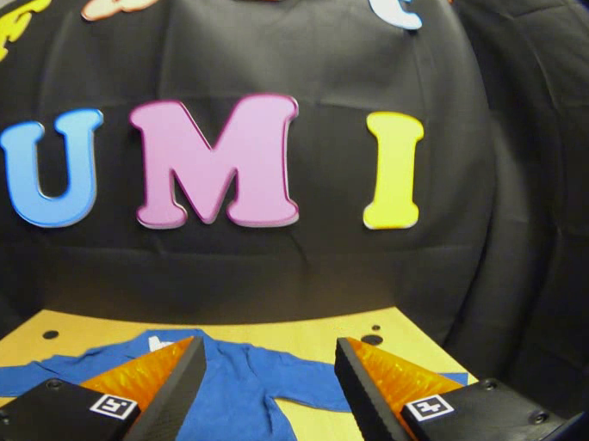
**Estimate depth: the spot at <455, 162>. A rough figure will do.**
about 60 cm

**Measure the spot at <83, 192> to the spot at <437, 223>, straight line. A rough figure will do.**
about 81 cm

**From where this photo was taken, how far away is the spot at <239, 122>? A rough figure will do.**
about 48 cm

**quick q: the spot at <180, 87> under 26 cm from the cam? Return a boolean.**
false

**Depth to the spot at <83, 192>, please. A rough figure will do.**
about 44 cm

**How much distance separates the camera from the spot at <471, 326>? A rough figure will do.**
about 72 cm

